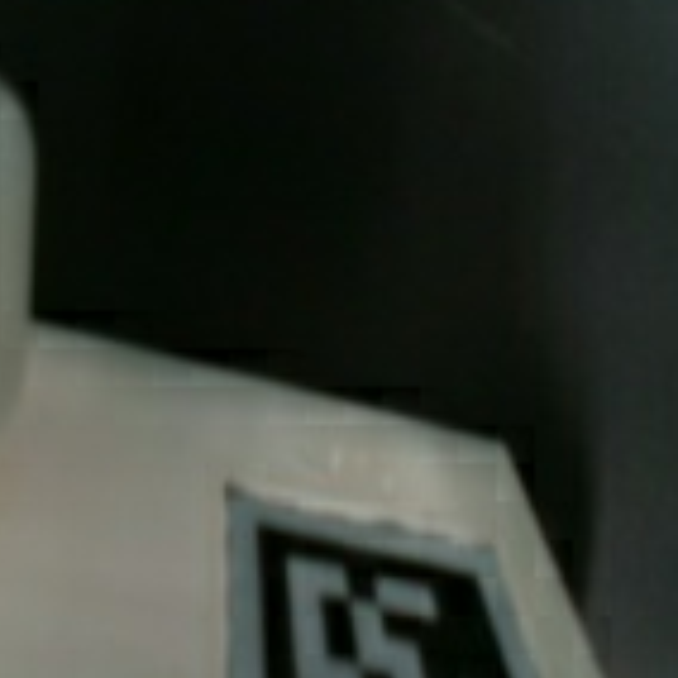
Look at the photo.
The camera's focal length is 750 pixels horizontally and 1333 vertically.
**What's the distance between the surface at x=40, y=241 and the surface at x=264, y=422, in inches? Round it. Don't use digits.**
one inch

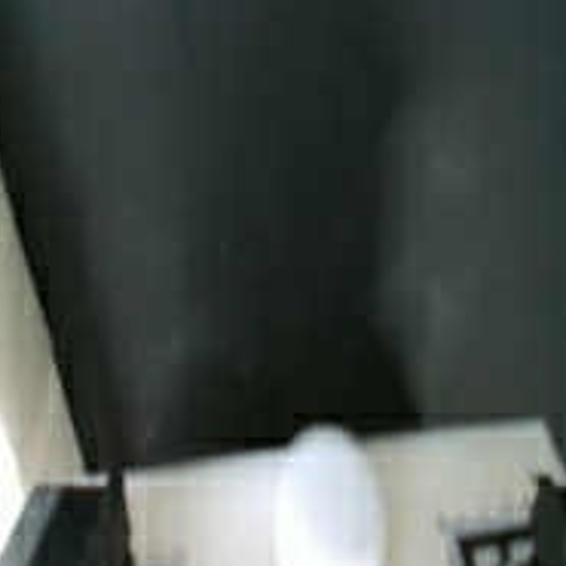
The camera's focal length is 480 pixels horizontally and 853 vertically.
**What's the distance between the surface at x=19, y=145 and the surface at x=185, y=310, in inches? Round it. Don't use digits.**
two inches

